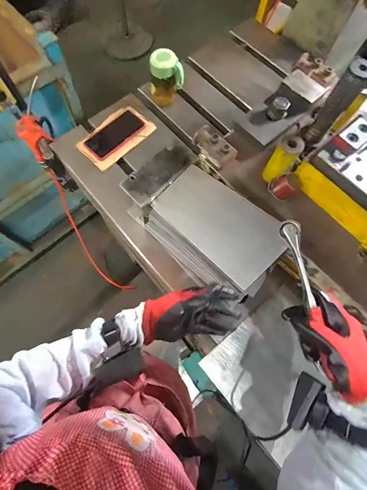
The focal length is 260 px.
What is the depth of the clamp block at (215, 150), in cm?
53.3
